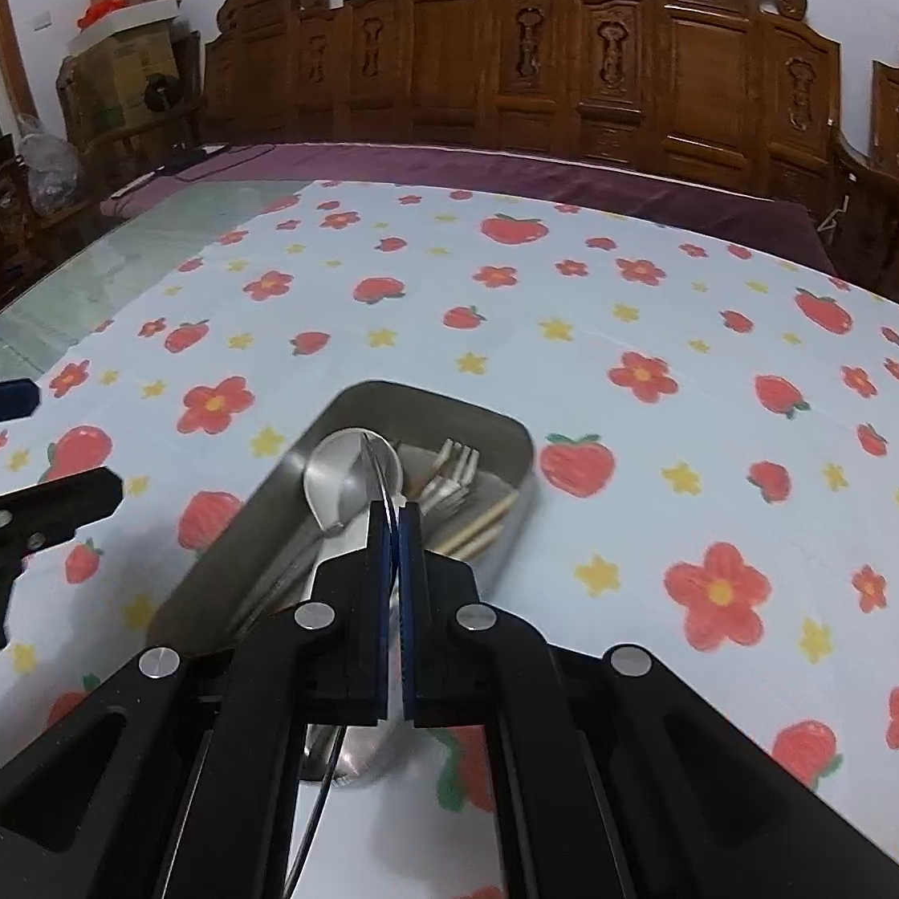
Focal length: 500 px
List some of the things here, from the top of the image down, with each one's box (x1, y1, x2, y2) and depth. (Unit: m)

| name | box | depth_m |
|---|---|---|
| cardboard box | [73, 22, 177, 134] | 1.351 |
| clear plastic bag | [18, 115, 81, 215] | 1.378 |
| gray metal tray | [148, 381, 535, 655] | 0.225 |
| silver spoon | [234, 428, 403, 637] | 0.279 |
| silver fork | [414, 439, 479, 537] | 0.290 |
| wooden chopsticks | [430, 491, 519, 561] | 0.267 |

